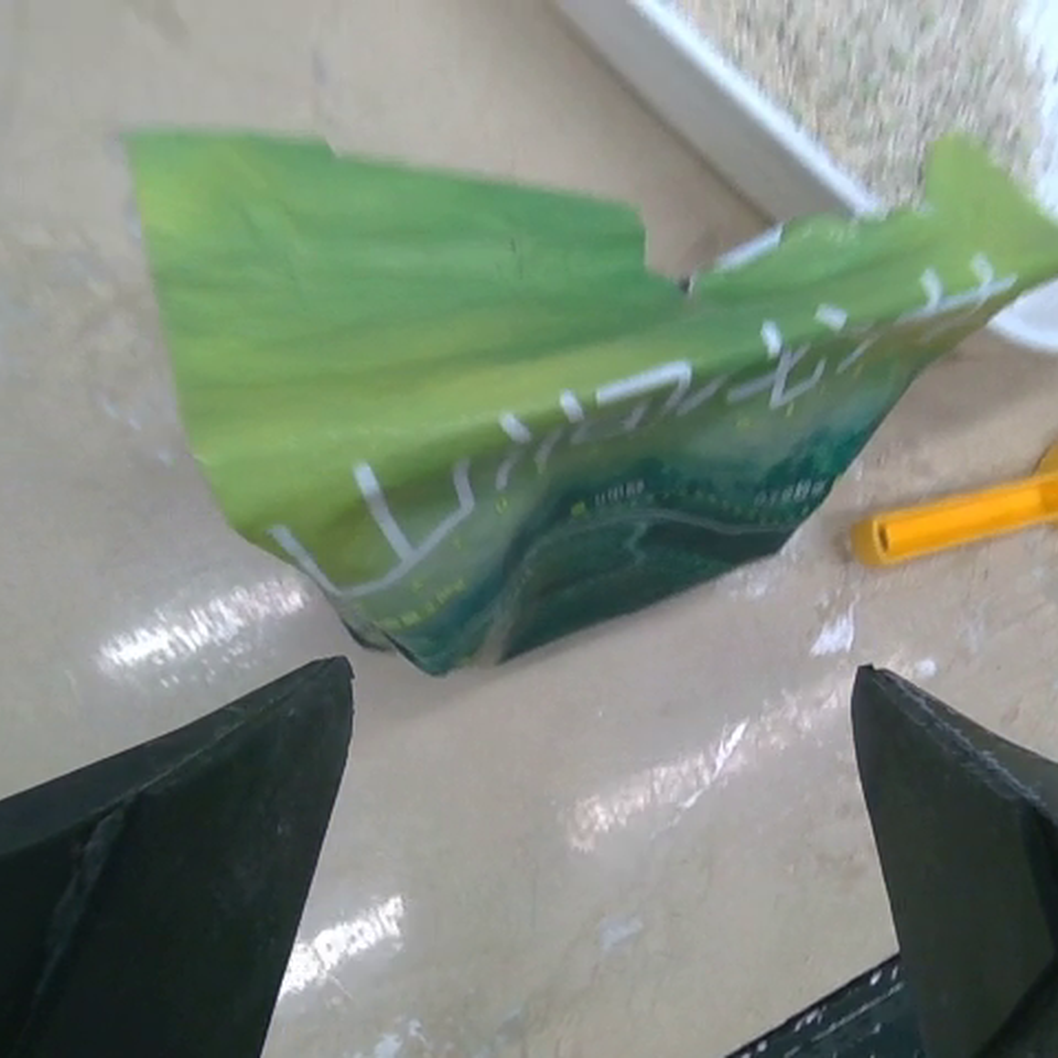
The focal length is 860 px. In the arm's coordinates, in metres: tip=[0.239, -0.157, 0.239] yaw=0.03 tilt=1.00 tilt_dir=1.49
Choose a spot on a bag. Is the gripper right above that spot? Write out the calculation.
Bag: pixel (505, 435)
Spot straight below the gripper: (532, 671)
Error right in the image ≈ -0.018 m
Error up in the image ≈ 0.047 m
Image right, in the arm's axes = (cos(yaw), sin(yaw)) = (cos(0.03), sin(0.03)) = (1.000, 0.030)
Image up, in the arm's axes = (-sin(yaw), cos(yaw)) = (-0.030, 1.000)
Move = error right × image right + error up × image up = -0.018 × (1.000, 0.030) + 0.047 × (-0.030, 1.000) = (-0.019, 0.046) m
Goal = tip + move = (0.239, -0.157) + (-0.019, 0.046) = (0.220, -0.111) m
Length of the move = √((-0.019)² + 0.046²) = 0.050 m
Lined up (within 0.02 m)? 0.050 ≥ 0.02, so no
